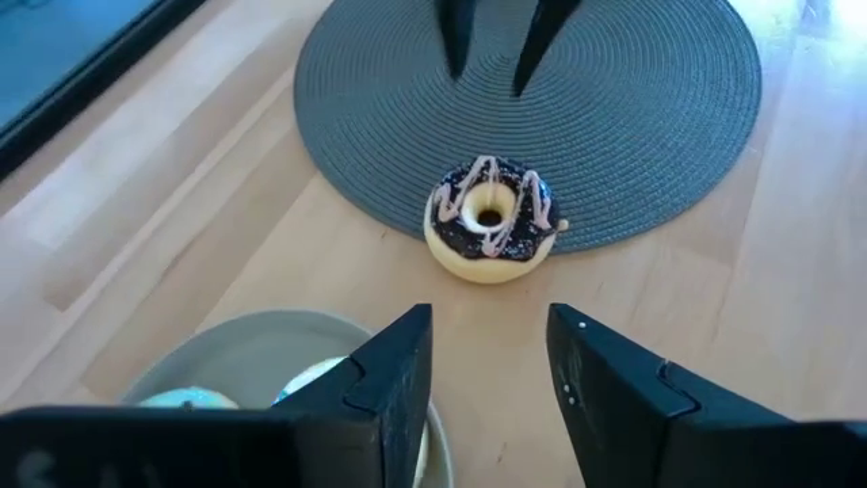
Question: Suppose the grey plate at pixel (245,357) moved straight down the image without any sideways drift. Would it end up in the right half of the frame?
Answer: No.

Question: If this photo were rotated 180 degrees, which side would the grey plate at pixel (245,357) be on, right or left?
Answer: Right.

